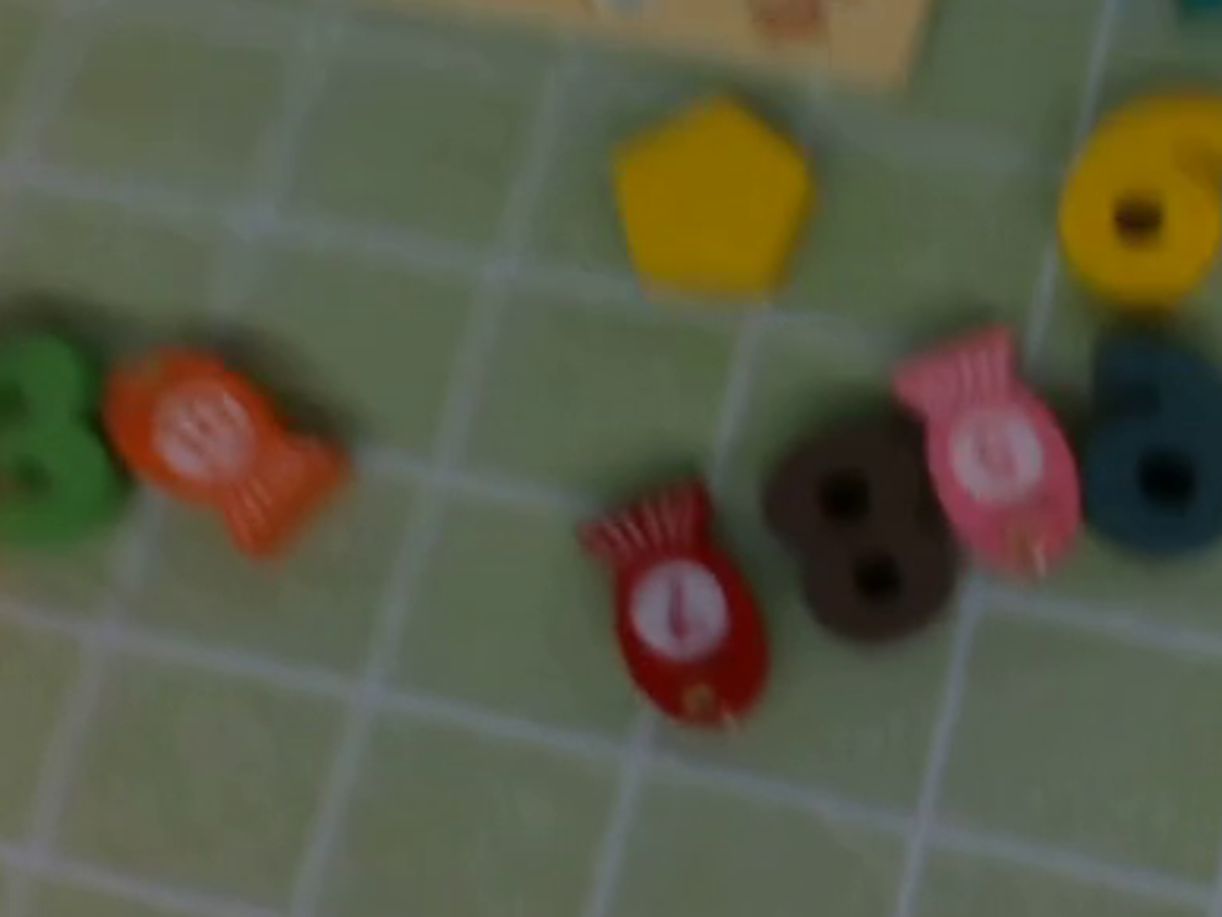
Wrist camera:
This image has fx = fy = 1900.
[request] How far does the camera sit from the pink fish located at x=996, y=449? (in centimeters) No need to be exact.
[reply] Around 34 cm.
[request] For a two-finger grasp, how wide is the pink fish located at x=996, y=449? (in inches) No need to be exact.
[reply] Around 1 in.
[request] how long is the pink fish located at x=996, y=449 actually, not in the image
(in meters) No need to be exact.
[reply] Around 0.04 m.
